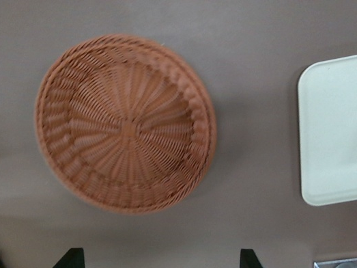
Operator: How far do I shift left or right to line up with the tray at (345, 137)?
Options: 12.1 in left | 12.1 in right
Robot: 12.1 in right
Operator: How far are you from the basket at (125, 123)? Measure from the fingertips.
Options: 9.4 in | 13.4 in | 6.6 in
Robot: 13.4 in
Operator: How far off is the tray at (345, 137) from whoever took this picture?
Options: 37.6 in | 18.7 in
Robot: 18.7 in
